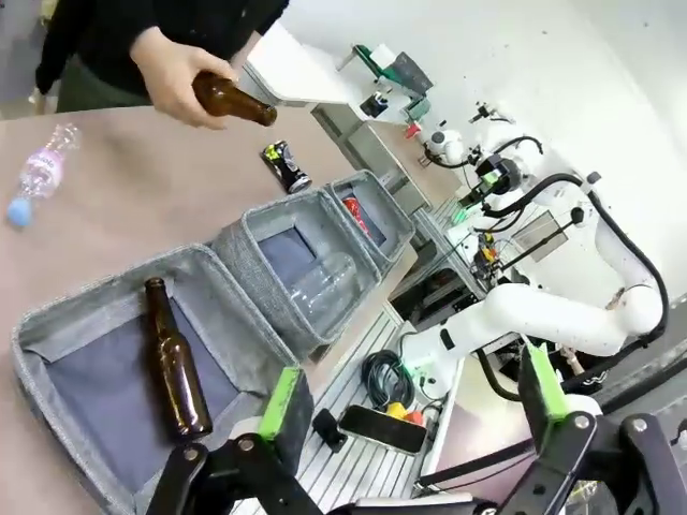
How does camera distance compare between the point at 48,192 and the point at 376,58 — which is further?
the point at 376,58

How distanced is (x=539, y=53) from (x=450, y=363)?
262.3 cm

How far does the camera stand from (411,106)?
2.73m

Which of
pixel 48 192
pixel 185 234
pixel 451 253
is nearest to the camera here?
pixel 48 192

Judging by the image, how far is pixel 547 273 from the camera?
2.94 metres

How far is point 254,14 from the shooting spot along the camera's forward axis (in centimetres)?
64.5

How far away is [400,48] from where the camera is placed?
2.71 m

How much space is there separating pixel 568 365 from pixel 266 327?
8.082 feet

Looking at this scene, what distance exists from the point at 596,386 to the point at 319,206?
2518 mm

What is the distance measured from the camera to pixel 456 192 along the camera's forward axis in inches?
100.43

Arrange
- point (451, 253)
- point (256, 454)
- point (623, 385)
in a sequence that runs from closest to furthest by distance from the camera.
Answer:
point (256, 454)
point (451, 253)
point (623, 385)

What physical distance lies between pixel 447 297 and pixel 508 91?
1.65 meters

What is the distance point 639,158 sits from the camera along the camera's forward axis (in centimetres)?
237.8

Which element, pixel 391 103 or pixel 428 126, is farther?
pixel 428 126

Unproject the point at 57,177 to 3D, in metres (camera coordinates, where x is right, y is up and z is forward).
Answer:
(-0.362, 0.109, 0.390)

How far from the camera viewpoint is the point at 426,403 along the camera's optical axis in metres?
1.00

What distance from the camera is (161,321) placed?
0.40 metres

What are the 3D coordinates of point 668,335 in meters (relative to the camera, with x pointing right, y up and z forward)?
(2.892, -0.642, 2.557)

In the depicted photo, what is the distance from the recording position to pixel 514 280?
242.9cm

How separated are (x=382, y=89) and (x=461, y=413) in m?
1.91

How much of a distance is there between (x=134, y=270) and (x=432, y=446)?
856 millimetres

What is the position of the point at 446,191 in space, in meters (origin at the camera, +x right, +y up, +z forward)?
(0.622, 0.436, 2.284)

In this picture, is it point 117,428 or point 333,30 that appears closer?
point 117,428
